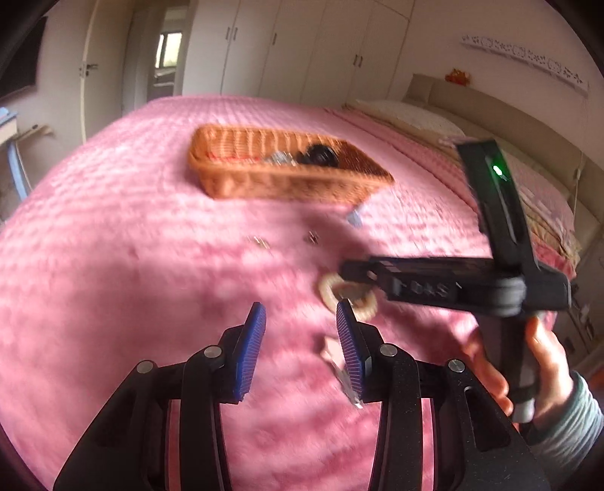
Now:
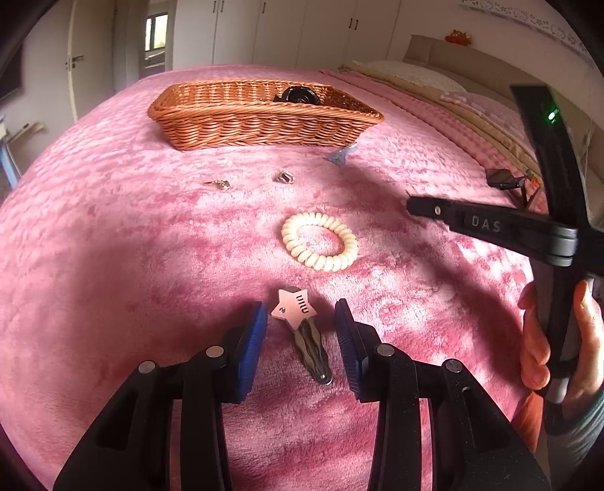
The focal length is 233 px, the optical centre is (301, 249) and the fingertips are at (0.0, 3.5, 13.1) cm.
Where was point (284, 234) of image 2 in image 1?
[321, 292]
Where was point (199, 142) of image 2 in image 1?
[232, 193]
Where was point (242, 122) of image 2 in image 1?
[273, 180]
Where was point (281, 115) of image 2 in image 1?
[309, 178]
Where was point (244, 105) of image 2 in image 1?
[274, 163]
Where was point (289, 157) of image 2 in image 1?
[313, 216]
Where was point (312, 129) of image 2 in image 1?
[331, 189]
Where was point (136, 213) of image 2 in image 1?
[184, 263]
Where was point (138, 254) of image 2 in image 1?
[196, 305]
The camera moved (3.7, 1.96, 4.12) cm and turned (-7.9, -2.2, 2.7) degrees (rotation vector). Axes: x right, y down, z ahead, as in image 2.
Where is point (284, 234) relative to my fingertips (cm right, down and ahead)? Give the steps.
In image 1: (321, 292)
Lens distortion: small
With the camera's turn undone = (321, 292) rotated by (7.9, 2.2, -2.7) degrees = (331, 258)
Parallax in x = 331 − 284 = 47 px
Pixels from centre = 331 − 301 = 30 px
Depth = (focal length × move right − pixels from centre × move ahead) ÷ parallax = (233 × 3.7 − 30 × 4.12) ÷ 47 = (862.1 − 123.6) ÷ 47 = 738.5 ÷ 47 = 15.7 cm
Right of the camera = (x − centre x) × depth ÷ focal length = (284 − 301) × 15.7 ÷ 233 = -1.1 cm
Down from the camera = (y − centre y) × depth ÷ focal length = (234 − 249) × 15.7 ÷ 233 = -1.0 cm
From the fingertips = (right, down, depth) − fingertips = (-1.1, -1.0, 15.7) − (0.0, 3.5, 13.1) = (-1.1, -4.5, 2.6) cm
Would closing now pinch that exact spot? no
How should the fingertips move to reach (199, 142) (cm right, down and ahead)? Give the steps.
In image 1: (232, 193)
Lens distortion: too large to triangulate
Depth by eye ≈ 22.5 cm
Right of the camera ≈ -11.6 cm
Down from the camera ≈ -12.2 cm
From the fingertips = (right, down, depth) − fingertips = (-11.6, -12.2, 22.5) − (0.0, 3.5, 13.1) = (-11.6, -15.7, 9.4) cm
Would closing now pinch that exact spot? no
